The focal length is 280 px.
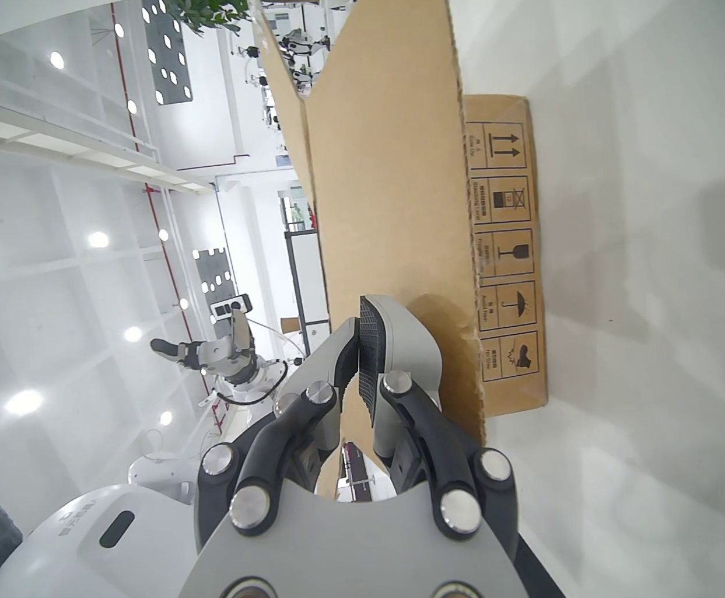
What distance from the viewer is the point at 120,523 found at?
38.8 cm

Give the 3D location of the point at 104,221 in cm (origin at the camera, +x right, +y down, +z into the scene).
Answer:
(-486.6, -143.3, 506.6)

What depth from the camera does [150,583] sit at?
334 millimetres

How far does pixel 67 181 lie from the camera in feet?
14.353

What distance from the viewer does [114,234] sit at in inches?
207.06

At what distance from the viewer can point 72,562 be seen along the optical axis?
0.310m

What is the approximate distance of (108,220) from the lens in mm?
5139

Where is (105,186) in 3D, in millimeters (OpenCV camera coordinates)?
(-4982, -2157, 5177)

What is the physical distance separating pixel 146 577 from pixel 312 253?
2.981 ft

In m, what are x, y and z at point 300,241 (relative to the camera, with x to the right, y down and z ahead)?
(-0.235, -0.201, 1.063)

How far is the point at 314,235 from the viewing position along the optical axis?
1063mm

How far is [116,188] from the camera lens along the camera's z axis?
17.807 ft

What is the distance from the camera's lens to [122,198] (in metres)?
5.538

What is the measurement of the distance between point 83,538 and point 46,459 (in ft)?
17.203
